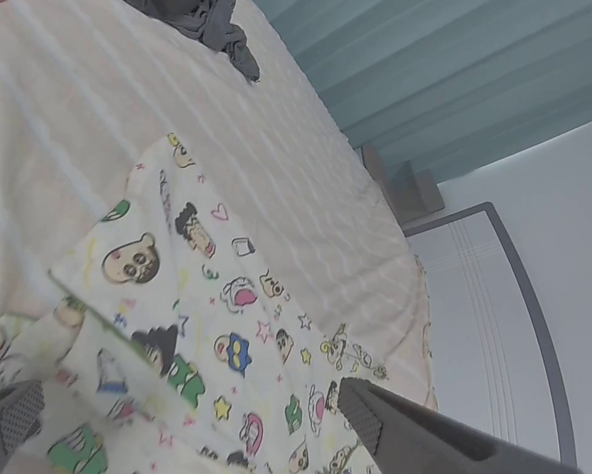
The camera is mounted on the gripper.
- farther from camera (the spot at (x=200, y=266) vs the spot at (x=207, y=165)): The spot at (x=207, y=165).
- camera-to-spot at (x=171, y=395) distance: 20 centimeters.
- range the spot at (x=207, y=165) to the spot at (x=200, y=266): 14 centimeters.
- the spot at (x=12, y=62) compared to the spot at (x=131, y=4), nearer: The spot at (x=12, y=62).
